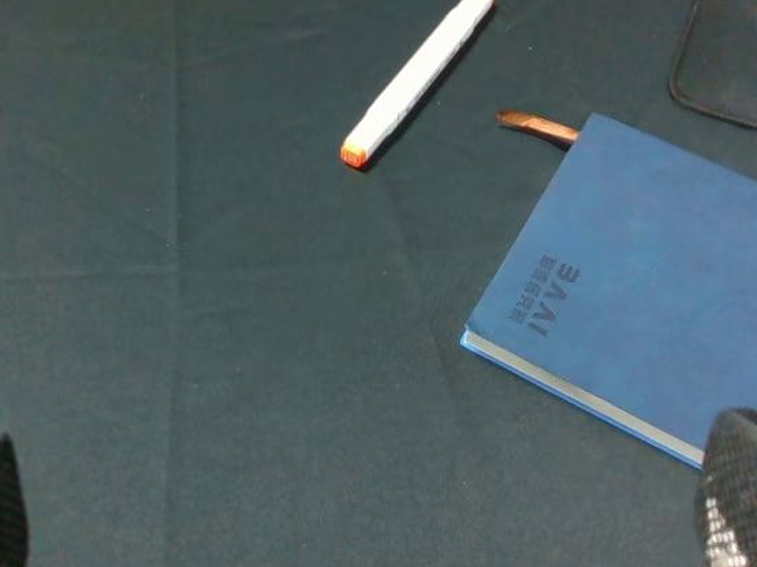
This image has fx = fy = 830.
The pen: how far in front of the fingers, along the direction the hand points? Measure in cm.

37.0 centimeters

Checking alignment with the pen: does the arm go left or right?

right

